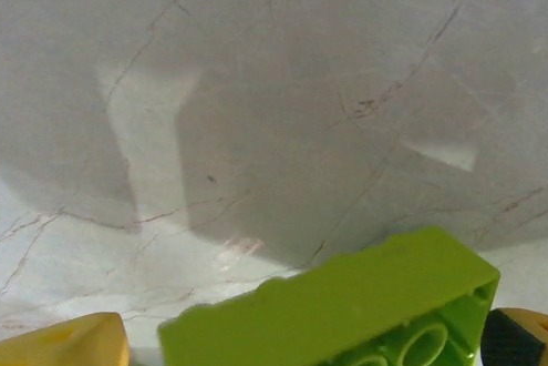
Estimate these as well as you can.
Query: Distance, please: fingertips to the lime-green brick at (326,346).
Result: 1.6 cm
